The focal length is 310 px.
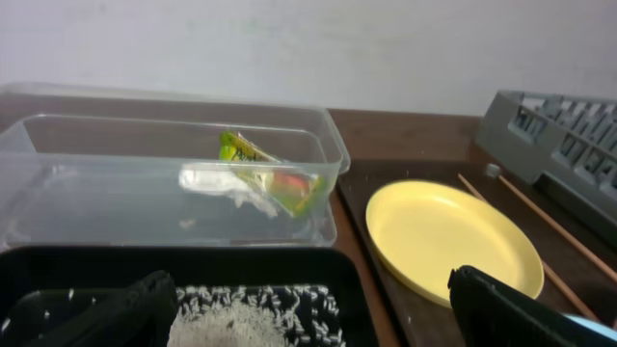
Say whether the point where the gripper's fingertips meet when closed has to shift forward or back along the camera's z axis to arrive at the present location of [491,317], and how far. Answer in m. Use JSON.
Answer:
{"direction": "back", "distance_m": 0.025}

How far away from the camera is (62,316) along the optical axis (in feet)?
0.738

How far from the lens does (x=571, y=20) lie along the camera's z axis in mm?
646

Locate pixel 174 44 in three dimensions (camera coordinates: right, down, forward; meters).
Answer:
(-0.222, -0.211, 0.509)

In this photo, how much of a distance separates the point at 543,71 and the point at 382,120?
1.355 feet

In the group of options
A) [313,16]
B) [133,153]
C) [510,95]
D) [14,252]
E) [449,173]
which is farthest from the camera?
[510,95]

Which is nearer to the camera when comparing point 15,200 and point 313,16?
point 15,200

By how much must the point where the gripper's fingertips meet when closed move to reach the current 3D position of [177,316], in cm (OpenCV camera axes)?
(-10.1, 7.5, 14.2)

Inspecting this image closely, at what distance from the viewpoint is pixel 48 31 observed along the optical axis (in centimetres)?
46.1

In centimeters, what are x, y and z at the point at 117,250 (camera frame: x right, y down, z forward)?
(-14.8, 5.8, 23.7)

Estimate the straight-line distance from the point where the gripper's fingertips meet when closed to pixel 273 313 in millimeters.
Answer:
177

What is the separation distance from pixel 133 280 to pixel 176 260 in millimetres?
40

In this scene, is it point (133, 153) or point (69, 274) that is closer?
point (69, 274)

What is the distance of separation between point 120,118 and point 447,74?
0.604m

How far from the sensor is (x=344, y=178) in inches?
16.85

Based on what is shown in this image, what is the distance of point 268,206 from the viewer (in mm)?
290

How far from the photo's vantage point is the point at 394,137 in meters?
0.568

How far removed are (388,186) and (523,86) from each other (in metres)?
0.548

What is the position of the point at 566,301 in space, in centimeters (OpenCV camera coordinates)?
(25.2, 12.6, 30.6)

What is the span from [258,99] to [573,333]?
0.578 metres

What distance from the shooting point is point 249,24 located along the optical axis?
1.696 ft

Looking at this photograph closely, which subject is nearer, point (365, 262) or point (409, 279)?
point (409, 279)

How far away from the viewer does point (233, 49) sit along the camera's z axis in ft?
1.750

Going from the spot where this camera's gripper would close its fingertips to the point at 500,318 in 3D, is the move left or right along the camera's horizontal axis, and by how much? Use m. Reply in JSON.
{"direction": "right", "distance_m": 0.043}

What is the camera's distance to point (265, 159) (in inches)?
13.15

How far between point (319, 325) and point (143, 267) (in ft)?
0.485

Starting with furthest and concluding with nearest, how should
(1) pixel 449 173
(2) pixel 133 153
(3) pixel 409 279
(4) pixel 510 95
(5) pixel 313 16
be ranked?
(4) pixel 510 95, (5) pixel 313 16, (1) pixel 449 173, (2) pixel 133 153, (3) pixel 409 279
